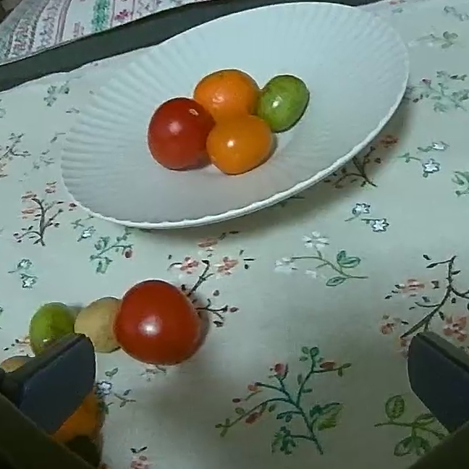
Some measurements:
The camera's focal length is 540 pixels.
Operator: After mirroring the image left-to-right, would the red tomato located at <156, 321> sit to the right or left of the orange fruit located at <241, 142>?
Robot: right
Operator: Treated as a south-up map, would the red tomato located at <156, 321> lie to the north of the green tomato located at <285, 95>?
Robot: yes
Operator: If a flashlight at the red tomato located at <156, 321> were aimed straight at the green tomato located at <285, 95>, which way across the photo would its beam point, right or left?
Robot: right
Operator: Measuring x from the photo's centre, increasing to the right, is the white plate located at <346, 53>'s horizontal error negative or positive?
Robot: positive
